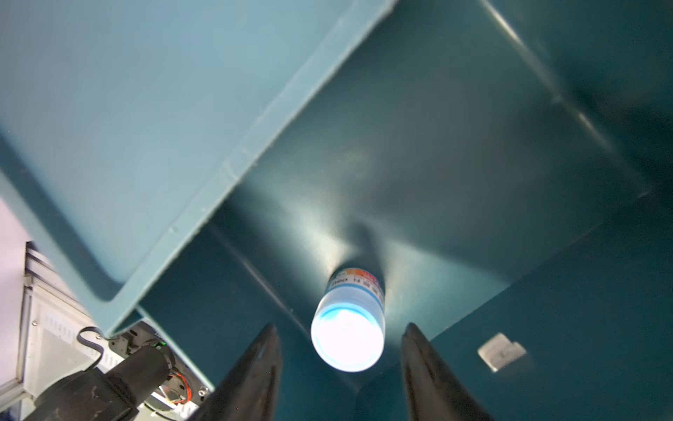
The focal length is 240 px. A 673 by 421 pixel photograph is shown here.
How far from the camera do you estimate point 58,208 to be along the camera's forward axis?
0.273ft

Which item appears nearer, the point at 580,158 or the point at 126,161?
the point at 126,161

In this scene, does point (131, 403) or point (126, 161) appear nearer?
point (126, 161)

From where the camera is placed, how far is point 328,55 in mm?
54

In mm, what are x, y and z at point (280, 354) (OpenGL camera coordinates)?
(-24, -59, -99)

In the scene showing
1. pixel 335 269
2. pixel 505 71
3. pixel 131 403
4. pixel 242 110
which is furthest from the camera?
pixel 131 403

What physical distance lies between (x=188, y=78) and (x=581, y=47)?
0.438ft

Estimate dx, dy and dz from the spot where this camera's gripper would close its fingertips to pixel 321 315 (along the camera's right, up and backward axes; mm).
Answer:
(-9, -2, -25)

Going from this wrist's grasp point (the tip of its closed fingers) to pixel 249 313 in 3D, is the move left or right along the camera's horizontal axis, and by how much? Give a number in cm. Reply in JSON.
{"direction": "left", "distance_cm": 5.0}

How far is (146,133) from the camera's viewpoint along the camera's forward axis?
0.070 m

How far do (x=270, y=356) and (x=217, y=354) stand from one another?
36 mm

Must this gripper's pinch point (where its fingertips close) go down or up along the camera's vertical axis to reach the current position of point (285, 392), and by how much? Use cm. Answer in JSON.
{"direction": "down", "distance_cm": 4.0}

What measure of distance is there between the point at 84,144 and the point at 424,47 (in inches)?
5.27

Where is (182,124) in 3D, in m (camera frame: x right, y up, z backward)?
(-0.044, 0.021, -0.067)

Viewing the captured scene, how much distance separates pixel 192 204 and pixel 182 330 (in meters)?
0.063

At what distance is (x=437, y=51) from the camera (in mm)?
106

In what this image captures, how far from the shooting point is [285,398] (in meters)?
0.121

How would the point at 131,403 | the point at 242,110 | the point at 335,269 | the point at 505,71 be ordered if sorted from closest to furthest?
the point at 242,110, the point at 505,71, the point at 335,269, the point at 131,403

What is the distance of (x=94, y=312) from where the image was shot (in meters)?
0.080

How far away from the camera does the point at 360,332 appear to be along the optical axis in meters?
0.117

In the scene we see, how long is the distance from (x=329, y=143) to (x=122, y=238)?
0.298 ft

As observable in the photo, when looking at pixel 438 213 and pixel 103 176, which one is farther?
pixel 438 213

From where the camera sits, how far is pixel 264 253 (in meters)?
0.146

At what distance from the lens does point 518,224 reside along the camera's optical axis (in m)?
0.117

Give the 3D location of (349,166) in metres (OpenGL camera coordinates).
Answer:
(0.006, 0.019, -0.125)

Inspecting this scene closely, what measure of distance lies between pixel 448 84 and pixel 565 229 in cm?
8.6

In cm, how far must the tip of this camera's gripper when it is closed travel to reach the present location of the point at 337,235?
5.3
